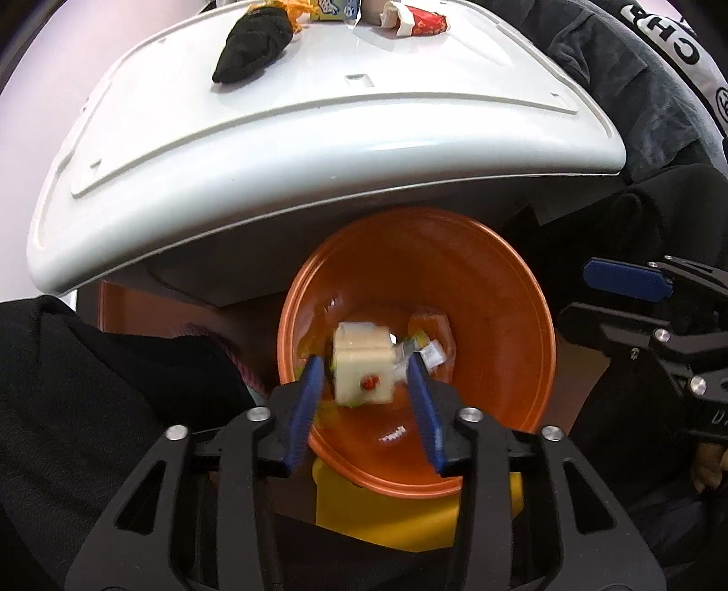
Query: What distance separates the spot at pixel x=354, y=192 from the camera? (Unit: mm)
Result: About 147 millimeters
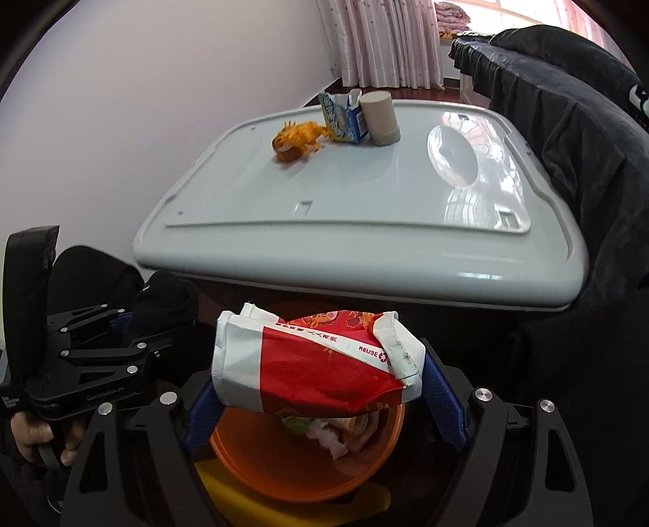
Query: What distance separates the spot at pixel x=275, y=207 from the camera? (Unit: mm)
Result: About 282 millimeters
